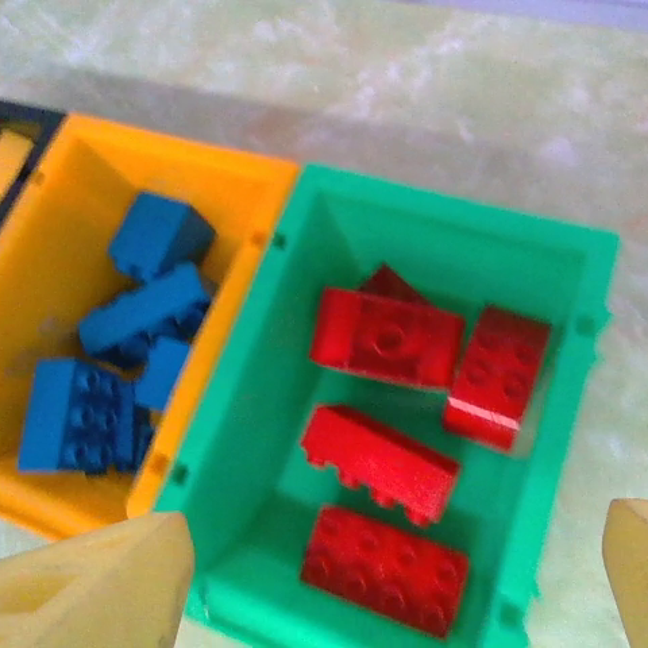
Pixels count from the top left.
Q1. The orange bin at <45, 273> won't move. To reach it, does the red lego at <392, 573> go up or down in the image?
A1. up

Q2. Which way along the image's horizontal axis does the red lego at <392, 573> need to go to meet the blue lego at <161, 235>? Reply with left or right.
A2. left

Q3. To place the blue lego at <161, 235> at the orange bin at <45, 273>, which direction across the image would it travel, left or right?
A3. left

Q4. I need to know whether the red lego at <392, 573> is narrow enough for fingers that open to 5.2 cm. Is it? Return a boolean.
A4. true

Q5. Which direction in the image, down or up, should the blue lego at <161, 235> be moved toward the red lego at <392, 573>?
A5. down

